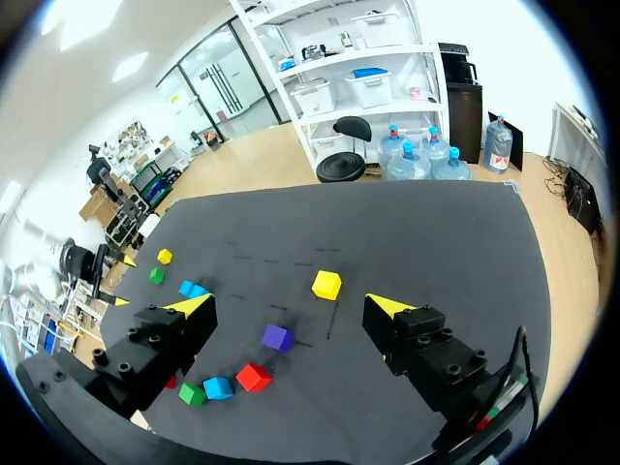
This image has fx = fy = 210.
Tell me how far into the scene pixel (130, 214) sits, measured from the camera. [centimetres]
About 200.7 cm from the camera.

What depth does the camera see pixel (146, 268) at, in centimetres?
Close to 56.2 cm.

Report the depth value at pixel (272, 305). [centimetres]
Looks like 31.3 cm.

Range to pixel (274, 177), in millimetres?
Around 2248 mm.

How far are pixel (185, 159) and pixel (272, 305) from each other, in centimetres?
Close to 490.1 cm.

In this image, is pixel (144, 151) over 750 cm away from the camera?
No

